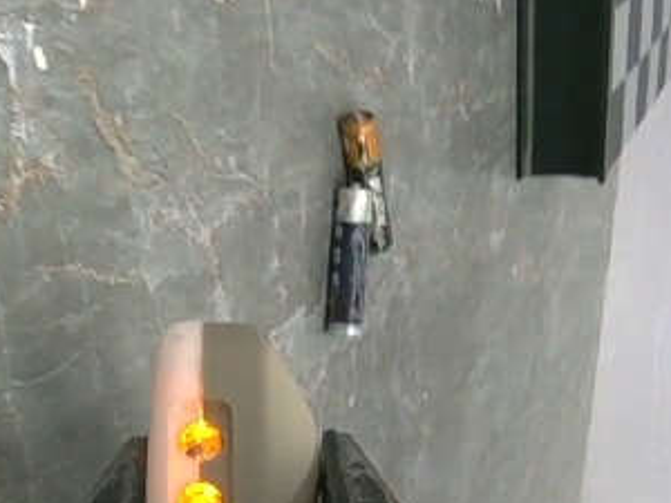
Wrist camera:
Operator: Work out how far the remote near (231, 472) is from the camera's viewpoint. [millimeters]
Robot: 112 mm
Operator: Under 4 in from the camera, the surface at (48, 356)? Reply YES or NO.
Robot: NO
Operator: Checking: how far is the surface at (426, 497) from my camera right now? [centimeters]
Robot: 37.6 cm
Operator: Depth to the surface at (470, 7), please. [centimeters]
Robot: 37.0 cm
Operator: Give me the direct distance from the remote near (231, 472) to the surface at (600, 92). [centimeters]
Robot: 35.3 cm
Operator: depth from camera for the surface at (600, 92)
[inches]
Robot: 16.9 in
